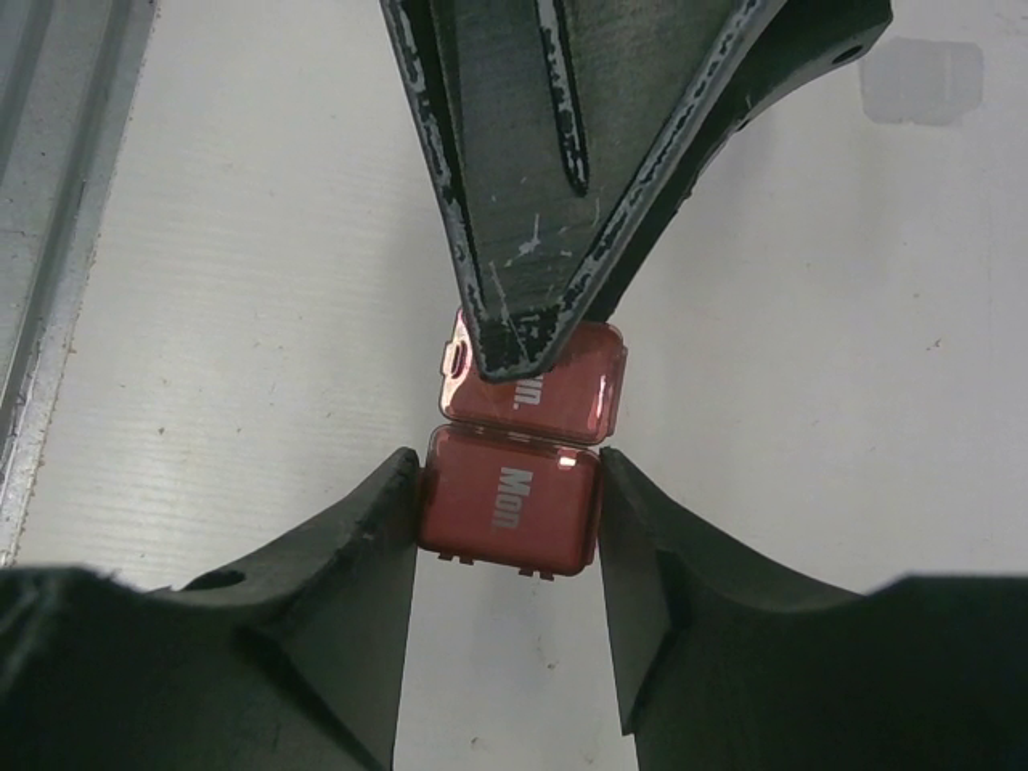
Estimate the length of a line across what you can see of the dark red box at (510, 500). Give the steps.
Actual size ≈ 2.8 cm
Endpoints: (499, 563), (523, 437)
Size in pixels = √((523 - 499)² + (563 - 437)²) = 128 px
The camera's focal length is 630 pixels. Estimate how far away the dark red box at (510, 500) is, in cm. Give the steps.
Depth = focal length · actual size / size in pixels = 630 · 2.8 / 128 = 13.8 cm
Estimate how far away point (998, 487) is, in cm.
33.1
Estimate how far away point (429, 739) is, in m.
0.253
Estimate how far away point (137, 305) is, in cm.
25.4
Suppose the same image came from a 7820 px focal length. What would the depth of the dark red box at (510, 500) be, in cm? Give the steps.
Depth = focal length · actual size / size in pixels = 7820 · 2.8 / 128 = 171.1 cm
